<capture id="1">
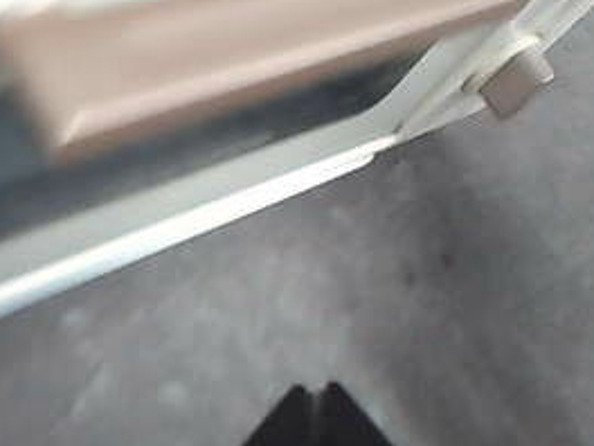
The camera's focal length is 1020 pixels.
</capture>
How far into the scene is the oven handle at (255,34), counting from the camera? 0.206 meters.
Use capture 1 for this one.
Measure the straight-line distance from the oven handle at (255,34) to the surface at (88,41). 0.035 meters.
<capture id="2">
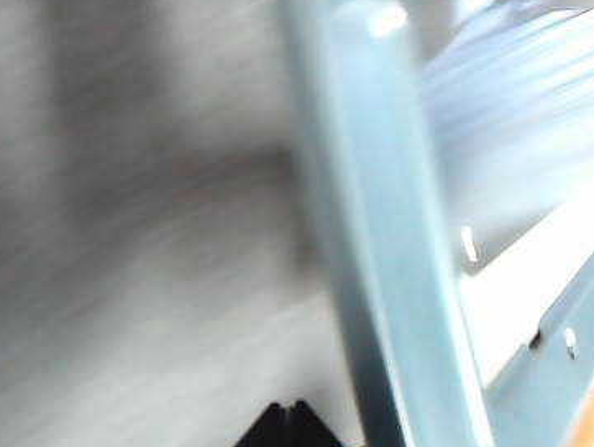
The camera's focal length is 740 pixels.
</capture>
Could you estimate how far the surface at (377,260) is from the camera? 0.154 meters.
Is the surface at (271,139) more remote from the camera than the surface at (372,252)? Yes.
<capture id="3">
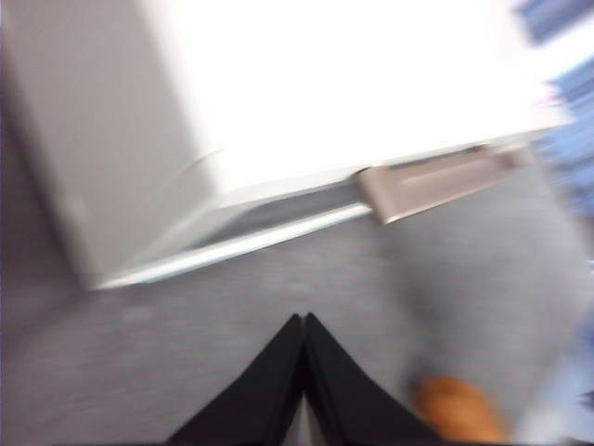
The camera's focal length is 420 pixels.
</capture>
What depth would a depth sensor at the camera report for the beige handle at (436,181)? 0.218 meters.
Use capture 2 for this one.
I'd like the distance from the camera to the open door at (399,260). 0.160 meters.
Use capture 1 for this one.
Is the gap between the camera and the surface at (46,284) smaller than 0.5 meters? Yes.
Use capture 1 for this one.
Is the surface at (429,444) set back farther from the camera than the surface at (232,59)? Yes.
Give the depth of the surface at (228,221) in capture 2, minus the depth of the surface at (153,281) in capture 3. -0.131 meters.
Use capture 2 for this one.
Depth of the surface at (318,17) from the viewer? 0.158 meters.
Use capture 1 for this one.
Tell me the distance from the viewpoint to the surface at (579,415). 0.453 meters.
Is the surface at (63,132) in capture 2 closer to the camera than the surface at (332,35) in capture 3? Yes.
